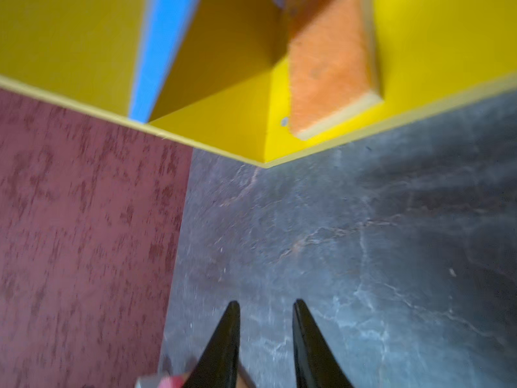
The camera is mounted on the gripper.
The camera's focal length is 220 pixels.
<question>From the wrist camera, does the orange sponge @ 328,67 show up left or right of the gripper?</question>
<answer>right</answer>
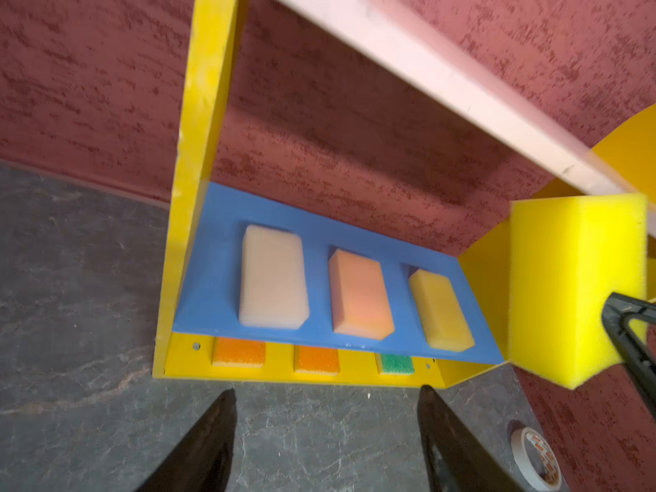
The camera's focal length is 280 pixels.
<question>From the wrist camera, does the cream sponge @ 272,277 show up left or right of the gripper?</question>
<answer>left</answer>
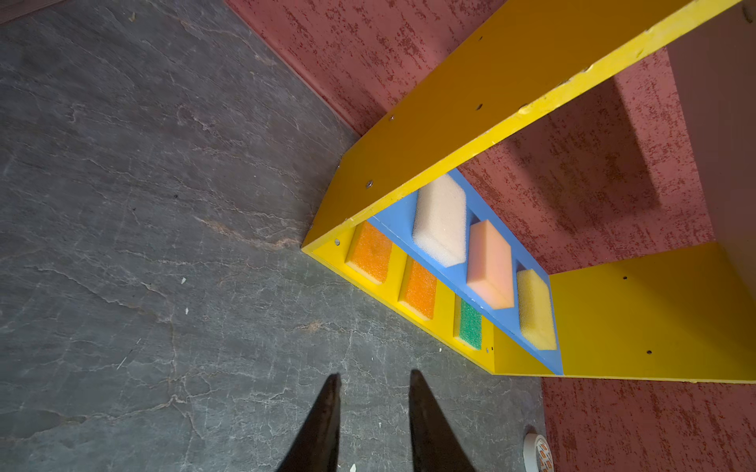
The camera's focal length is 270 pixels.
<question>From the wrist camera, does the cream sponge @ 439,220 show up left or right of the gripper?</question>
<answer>right</answer>
